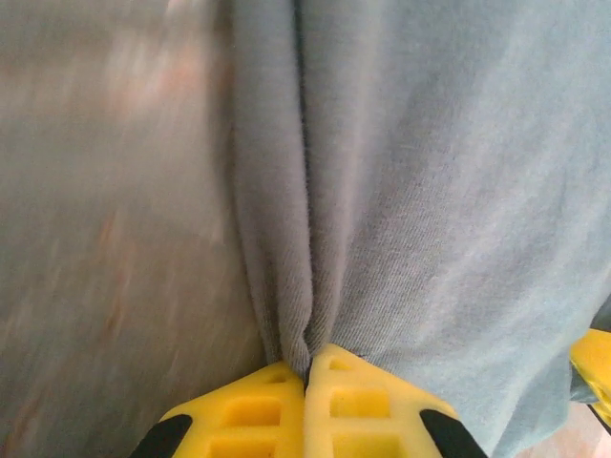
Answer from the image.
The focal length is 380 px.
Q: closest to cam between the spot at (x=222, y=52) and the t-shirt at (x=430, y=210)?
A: The spot at (x=222, y=52).
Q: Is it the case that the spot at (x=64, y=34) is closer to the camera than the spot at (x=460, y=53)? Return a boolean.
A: True
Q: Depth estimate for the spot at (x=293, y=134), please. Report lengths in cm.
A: 7.4 centimetres.
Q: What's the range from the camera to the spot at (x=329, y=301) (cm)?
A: 8.7 centimetres.
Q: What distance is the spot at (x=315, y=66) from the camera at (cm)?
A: 7.6 centimetres.
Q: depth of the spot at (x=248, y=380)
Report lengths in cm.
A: 7.6 centimetres.
